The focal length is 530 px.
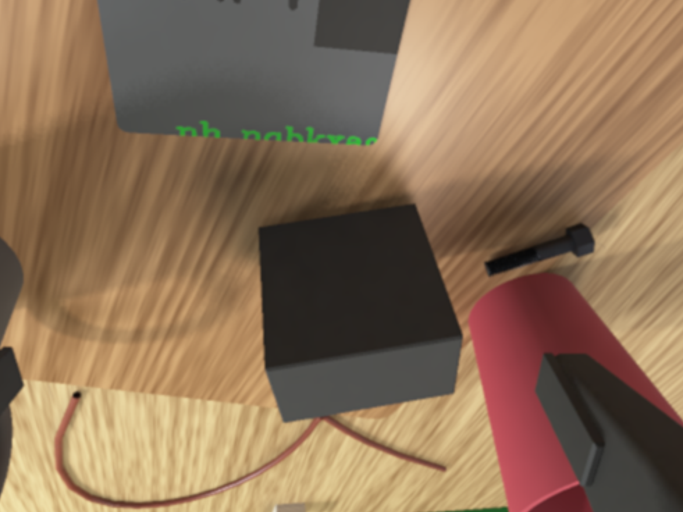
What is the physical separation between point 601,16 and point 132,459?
34.3cm

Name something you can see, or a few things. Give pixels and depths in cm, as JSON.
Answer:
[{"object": "card", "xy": [246, 49], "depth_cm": 15.6}, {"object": "cup", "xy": [513, 406], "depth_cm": 22.0}, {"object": "bolt", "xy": [566, 242], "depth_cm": 23.0}, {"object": "box", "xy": [355, 313], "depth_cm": 17.6}]

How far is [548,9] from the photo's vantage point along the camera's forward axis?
6.32 inches

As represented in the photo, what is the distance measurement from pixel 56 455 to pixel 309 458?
0.521 ft

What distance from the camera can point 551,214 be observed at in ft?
0.75

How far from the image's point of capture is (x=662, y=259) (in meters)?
0.26

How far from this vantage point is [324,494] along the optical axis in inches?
16.85

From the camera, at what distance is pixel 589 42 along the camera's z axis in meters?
0.17

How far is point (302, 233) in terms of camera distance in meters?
0.20

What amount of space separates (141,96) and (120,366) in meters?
0.15

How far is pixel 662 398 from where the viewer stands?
20.9 centimetres

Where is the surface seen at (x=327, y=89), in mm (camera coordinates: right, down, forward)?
(-5, -54, 169)

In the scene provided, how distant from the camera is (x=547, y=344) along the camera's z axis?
225mm

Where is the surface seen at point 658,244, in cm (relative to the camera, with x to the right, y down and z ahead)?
(15.4, -0.6, 25.4)

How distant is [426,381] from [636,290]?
0.532ft
